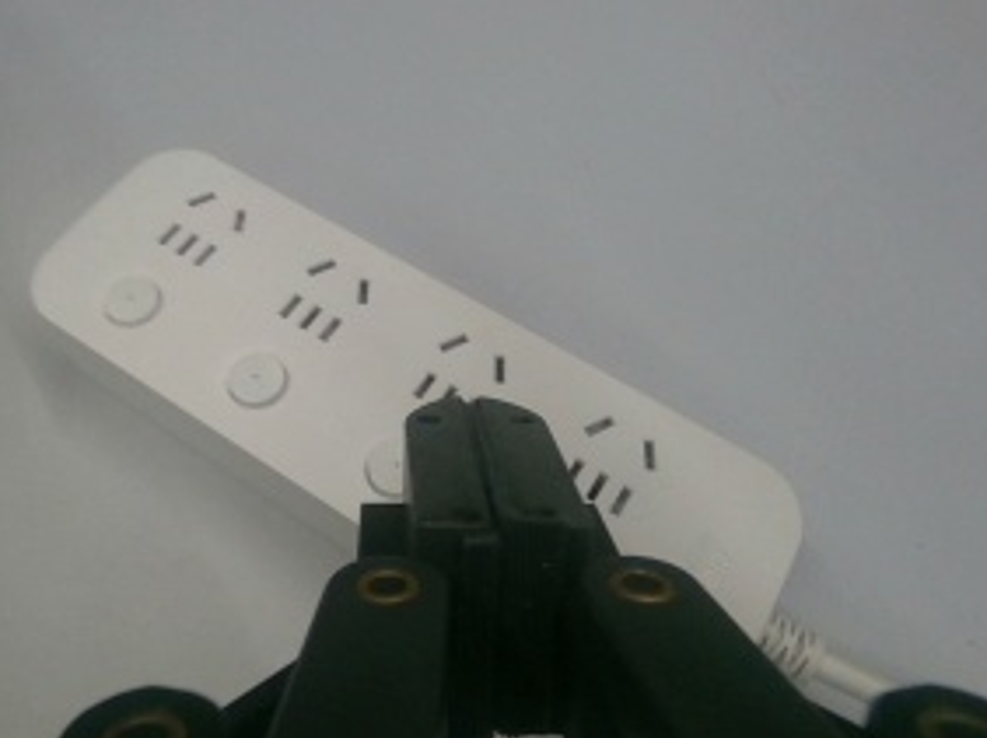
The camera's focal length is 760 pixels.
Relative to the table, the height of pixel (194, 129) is 0 cm.
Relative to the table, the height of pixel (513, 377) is 3 cm.
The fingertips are 10 cm off the table.
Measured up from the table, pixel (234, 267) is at 3 cm.
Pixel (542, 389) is 3 cm above the table.
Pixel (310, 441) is 3 cm above the table.
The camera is 20 cm above the table.
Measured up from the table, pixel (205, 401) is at 3 cm.
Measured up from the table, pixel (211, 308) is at 3 cm.
